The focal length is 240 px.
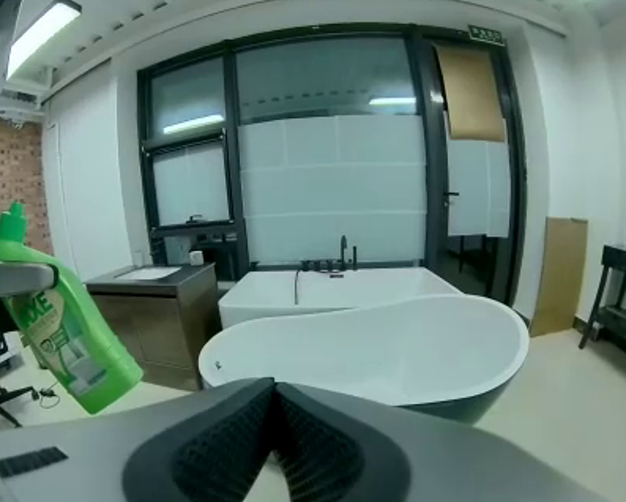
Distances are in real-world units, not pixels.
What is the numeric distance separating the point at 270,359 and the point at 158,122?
2.159 meters

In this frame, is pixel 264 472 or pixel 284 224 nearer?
pixel 264 472

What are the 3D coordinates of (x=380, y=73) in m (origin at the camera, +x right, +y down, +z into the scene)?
(0.562, -1.392, 1.637)

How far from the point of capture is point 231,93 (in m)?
1.644

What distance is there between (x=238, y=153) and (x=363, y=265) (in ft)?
4.353

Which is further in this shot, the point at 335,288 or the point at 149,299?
the point at 335,288

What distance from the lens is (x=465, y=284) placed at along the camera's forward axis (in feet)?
6.374

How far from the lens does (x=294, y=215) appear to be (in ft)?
6.054

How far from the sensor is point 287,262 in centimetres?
192.1

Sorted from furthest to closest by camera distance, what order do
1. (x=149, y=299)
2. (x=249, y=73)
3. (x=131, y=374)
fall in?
(x=249, y=73), (x=149, y=299), (x=131, y=374)

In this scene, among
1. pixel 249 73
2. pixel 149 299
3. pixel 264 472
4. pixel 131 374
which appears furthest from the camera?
pixel 249 73

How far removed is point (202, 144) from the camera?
1736 mm

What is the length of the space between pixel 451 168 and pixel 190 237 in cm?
222.2

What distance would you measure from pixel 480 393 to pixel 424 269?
1.367m

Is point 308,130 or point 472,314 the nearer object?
point 472,314

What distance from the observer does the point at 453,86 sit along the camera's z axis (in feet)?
5.120

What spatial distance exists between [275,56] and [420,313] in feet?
6.917

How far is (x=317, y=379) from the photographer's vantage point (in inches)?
43.00

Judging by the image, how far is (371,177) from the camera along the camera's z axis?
5.827 feet

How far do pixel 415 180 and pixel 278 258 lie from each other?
1.243m

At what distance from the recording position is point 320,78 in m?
1.655

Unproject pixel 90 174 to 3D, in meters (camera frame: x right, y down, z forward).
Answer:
(-1.906, -0.708, 1.507)

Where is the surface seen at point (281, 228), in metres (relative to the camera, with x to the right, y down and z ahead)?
(-0.248, -0.183, 1.867)
